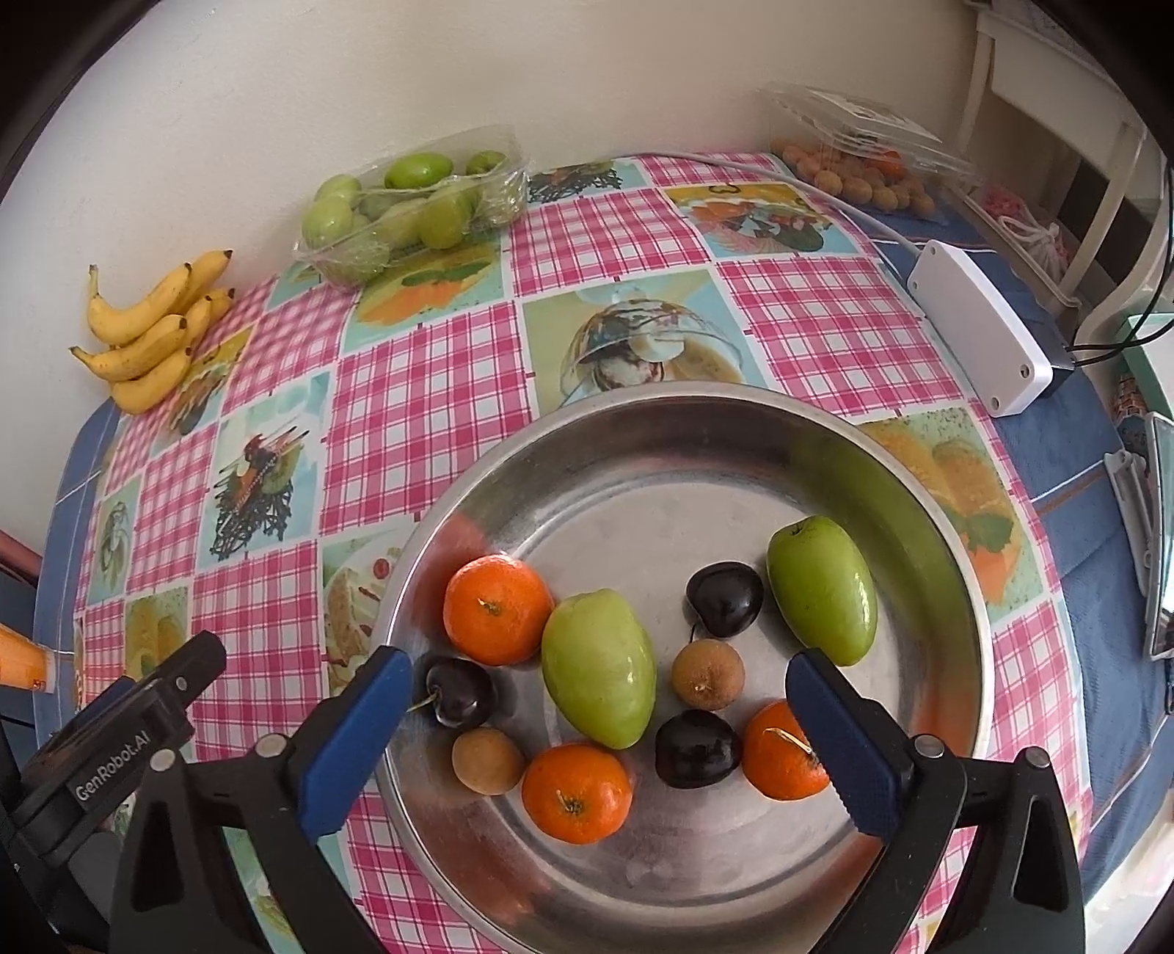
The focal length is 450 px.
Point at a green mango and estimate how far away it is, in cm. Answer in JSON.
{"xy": [596, 650], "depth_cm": 13.4}
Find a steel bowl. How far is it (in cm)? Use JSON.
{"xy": [629, 488], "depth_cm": 18.8}
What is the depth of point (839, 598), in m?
0.135
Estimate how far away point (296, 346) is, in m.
0.265
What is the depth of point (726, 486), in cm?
18.4
